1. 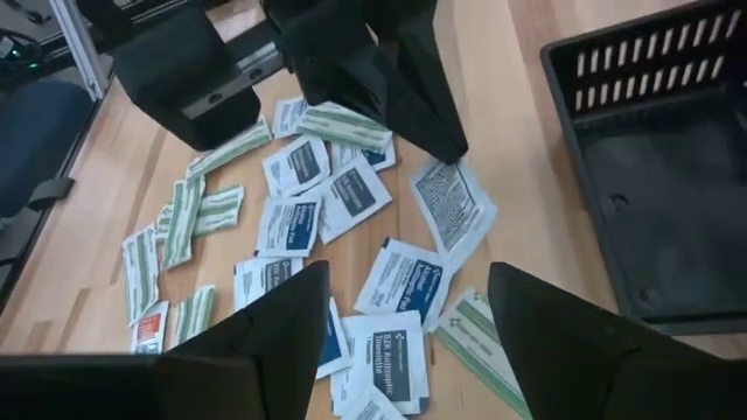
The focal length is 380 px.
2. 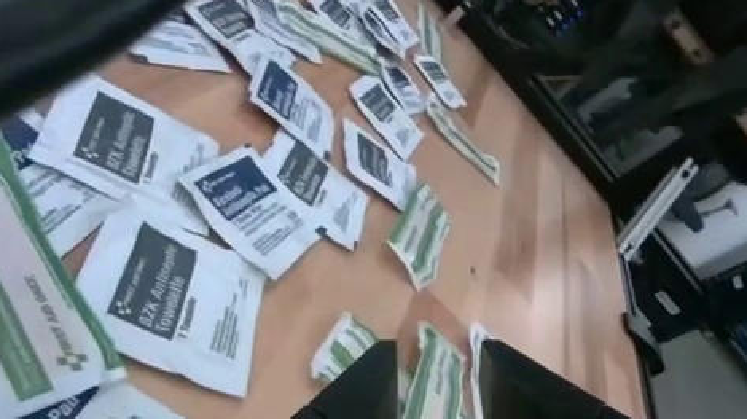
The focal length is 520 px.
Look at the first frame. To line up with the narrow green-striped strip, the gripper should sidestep right.
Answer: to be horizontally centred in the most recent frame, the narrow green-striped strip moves right.
